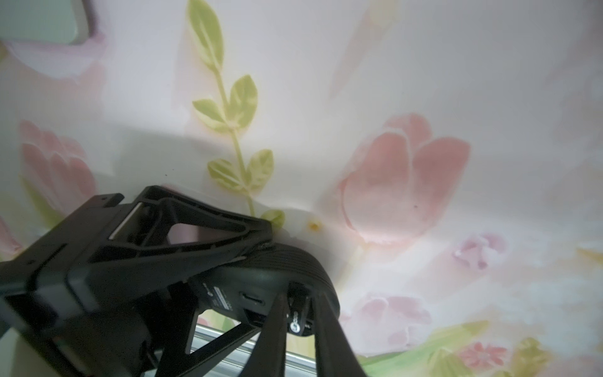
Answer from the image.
How distant is the receiver at column 296, row 323 from the gripper fingertips? -> roughly 0.014m
